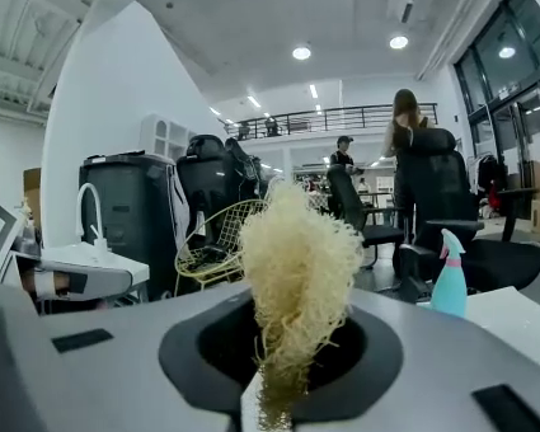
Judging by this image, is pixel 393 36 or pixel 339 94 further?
pixel 339 94

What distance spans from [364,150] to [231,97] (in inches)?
195.64

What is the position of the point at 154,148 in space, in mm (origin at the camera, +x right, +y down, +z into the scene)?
(-1551, -845, 2257)

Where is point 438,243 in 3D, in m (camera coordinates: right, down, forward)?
(0.689, 0.141, 0.630)

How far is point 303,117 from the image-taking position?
18.425ft

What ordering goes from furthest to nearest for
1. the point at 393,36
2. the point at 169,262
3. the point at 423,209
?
the point at 393,36, the point at 169,262, the point at 423,209

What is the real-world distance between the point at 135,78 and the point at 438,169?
3398 mm

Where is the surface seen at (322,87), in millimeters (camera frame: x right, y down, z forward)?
(1638, -4125, 5139)

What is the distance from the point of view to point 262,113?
20.288 ft

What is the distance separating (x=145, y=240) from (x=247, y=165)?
811 mm

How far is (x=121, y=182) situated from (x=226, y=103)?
6.487 metres

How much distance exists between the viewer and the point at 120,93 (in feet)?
5.806

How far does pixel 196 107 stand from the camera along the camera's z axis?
124.63 inches

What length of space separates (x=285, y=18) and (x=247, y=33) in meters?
1.185

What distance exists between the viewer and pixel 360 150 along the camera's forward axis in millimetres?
5171

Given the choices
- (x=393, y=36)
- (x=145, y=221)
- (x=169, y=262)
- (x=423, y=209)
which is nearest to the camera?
(x=423, y=209)

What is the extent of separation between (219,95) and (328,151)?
4.498 m

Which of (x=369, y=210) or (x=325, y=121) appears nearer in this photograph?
(x=369, y=210)

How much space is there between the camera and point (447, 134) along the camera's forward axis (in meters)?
0.789

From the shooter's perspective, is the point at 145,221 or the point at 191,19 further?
the point at 191,19

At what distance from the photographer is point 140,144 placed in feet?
7.413

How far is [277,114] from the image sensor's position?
604.1 centimetres

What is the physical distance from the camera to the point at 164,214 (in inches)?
50.67
